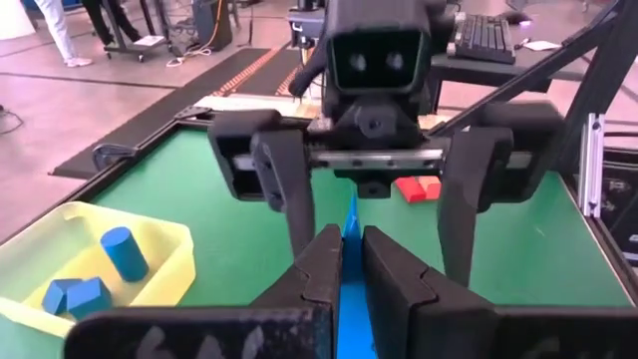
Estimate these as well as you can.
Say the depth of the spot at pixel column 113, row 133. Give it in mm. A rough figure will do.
2439 mm.
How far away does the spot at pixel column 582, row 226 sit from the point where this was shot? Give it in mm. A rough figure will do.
432 mm.
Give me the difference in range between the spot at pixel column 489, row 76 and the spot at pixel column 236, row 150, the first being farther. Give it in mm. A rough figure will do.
592 mm.
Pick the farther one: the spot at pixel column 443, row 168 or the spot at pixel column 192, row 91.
The spot at pixel column 192, row 91.
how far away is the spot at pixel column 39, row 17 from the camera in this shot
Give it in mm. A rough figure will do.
4703 mm.
